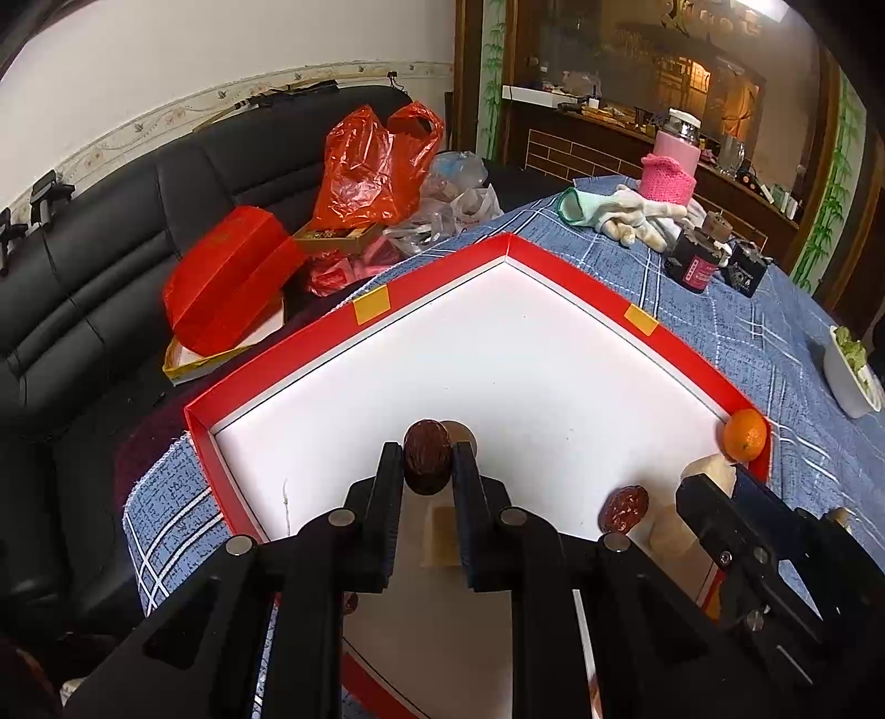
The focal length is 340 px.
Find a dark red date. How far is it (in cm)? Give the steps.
Position in the image: (425, 456)
Endpoints: (426, 419), (428, 495)
Apparent size = sqrt((428 - 426)**2 + (495 - 419)**2) = 76 px
Real size ~ 2.7 cm
Distance = focal length * real size / apparent size = 340 * 2.7 / 76 = 12.1 cm
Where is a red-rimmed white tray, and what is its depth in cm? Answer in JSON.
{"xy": [498, 244], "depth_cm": 25.5}
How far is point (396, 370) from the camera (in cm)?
19.4
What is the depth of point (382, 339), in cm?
20.8
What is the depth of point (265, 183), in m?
0.808
